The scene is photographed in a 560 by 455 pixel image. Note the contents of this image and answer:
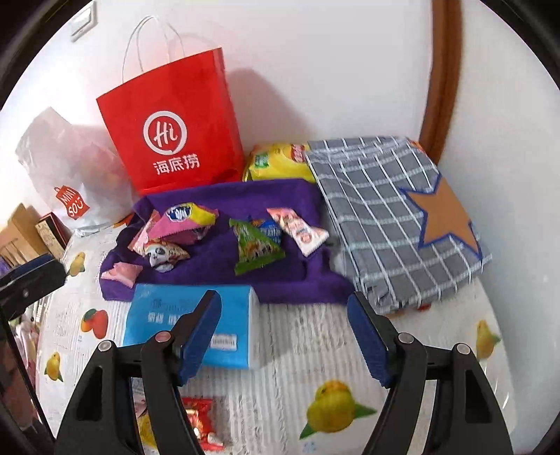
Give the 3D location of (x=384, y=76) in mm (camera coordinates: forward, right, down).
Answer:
(338, 222, -358)

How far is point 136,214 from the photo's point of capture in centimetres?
34.6

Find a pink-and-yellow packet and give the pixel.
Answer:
(182, 220)

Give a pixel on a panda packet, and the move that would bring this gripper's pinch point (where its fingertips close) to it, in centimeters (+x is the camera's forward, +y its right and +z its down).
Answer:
[159, 253], offset (14.2, -18.0, -1.5)

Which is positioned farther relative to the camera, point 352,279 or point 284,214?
point 284,214

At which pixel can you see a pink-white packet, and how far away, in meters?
(301,231), 0.277 meters

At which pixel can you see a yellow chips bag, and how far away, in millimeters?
(277, 165), 387 millimeters

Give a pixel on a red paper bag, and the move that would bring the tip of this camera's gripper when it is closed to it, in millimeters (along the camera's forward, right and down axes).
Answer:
(171, 132), offset (159, -187, -210)

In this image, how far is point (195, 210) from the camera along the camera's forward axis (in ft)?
0.982

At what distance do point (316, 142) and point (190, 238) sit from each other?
29.9cm

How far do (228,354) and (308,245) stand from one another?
155 mm

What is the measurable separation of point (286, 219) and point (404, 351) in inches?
10.04

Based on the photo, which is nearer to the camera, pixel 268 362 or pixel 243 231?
pixel 268 362

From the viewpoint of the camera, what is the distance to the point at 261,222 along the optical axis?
1.088 feet

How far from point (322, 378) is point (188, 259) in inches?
9.84

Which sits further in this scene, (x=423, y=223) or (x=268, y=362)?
(x=423, y=223)

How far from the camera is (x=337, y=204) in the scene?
29.1 cm

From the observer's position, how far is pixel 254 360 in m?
0.189

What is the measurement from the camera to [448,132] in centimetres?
37.1

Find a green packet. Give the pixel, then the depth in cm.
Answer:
[253,248], 26.8 cm

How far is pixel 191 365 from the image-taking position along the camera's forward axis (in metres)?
0.068

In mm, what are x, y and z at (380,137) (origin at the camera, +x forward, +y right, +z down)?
(393, 207, -216)

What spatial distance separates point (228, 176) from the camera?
371 mm
